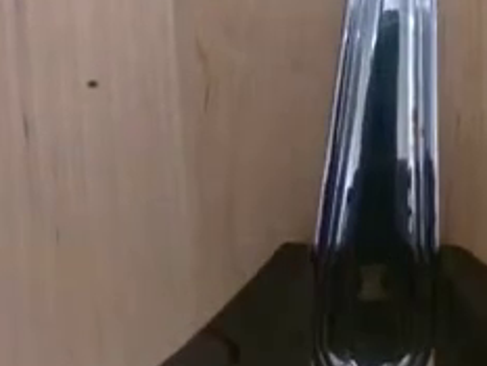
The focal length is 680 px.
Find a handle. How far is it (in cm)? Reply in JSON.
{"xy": [377, 331], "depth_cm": 9.5}
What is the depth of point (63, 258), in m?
0.097
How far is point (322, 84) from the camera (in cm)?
8.9
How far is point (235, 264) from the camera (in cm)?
9.6
